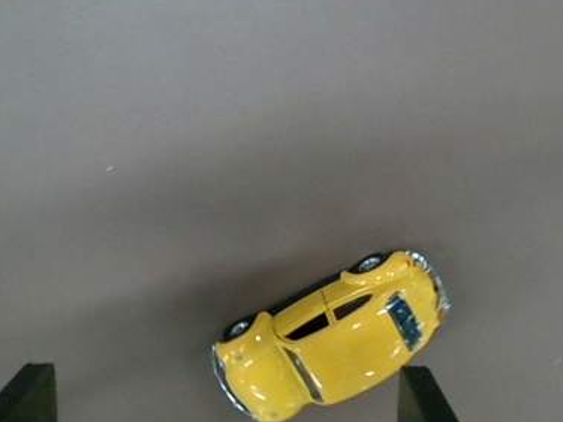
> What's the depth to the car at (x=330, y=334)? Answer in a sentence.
Relative to the camera, the car at (x=330, y=334) sits at a depth of 25.3 cm.
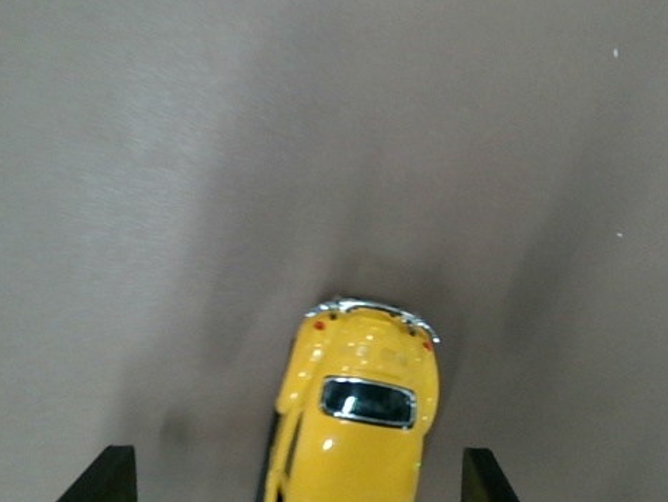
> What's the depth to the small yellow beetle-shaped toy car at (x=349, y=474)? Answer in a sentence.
Relative to the camera, the small yellow beetle-shaped toy car at (x=349, y=474) sits at a depth of 13.9 cm.
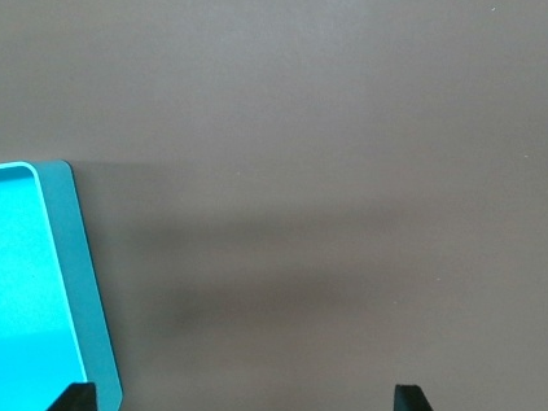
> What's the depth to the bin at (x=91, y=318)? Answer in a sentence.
Relative to the camera, the bin at (x=91, y=318) sits at a depth of 54.2 cm.
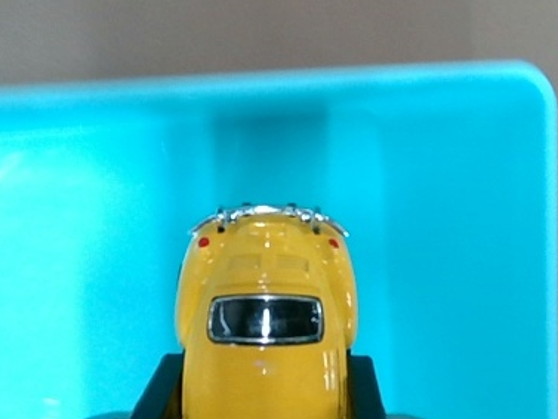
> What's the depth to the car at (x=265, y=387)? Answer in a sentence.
Relative to the camera, the car at (x=265, y=387) sits at a depth of 12.6 cm.
